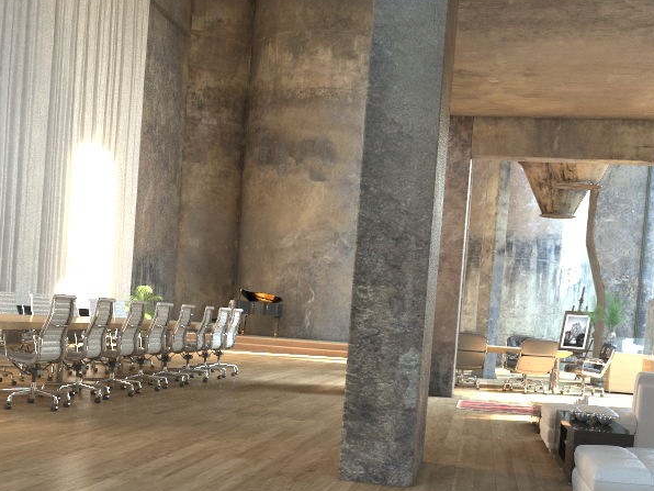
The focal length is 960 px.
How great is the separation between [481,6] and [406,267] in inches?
158

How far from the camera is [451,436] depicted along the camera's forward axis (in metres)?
8.52

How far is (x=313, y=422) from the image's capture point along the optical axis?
29.0 feet

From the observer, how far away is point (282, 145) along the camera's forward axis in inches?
1102

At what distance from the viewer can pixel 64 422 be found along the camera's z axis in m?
7.48

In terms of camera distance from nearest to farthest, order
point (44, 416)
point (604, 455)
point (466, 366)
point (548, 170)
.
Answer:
1. point (604, 455)
2. point (44, 416)
3. point (466, 366)
4. point (548, 170)

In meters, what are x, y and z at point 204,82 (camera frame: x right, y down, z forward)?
(-3.60, -4.70, 28.84)

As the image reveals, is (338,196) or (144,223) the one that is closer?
(144,223)

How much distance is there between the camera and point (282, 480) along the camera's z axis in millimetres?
5567

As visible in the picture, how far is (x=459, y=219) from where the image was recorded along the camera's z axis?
44.1 ft

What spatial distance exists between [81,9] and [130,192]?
4.82 meters

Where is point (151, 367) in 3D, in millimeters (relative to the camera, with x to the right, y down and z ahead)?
(-2718, 1886, 14767)

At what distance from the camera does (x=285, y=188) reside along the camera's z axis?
2780 centimetres

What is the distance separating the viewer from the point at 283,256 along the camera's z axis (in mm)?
27611

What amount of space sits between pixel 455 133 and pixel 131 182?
12319 millimetres

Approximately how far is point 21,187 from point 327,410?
1034 centimetres

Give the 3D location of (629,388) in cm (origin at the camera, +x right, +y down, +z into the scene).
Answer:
(534, 253, 1715)

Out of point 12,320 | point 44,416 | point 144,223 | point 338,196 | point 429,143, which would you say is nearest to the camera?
point 429,143

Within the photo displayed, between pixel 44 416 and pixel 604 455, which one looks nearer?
pixel 604 455

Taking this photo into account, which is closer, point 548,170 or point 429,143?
point 429,143

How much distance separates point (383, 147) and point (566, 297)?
858 inches

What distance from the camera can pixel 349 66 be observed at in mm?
27809

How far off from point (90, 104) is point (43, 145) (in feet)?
8.25
